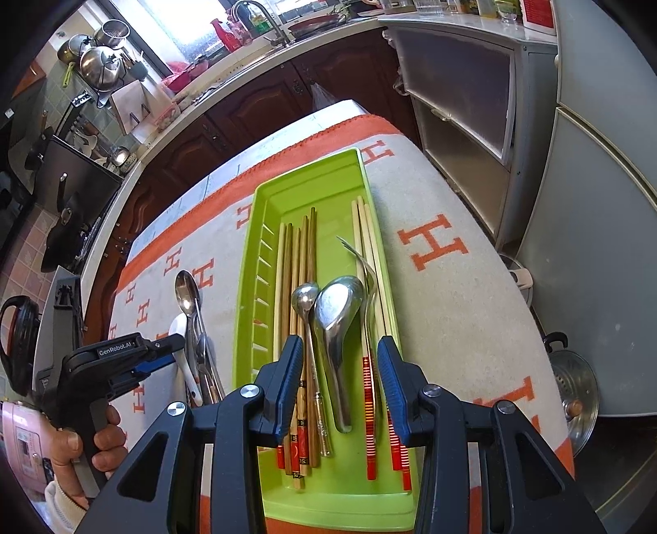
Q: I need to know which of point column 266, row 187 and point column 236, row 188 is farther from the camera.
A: point column 236, row 188
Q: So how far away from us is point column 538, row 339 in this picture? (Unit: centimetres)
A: 13.9
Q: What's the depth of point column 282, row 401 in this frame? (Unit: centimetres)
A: 7.5
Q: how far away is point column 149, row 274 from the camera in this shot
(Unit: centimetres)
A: 38.0
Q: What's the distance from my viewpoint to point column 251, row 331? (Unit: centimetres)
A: 18.7
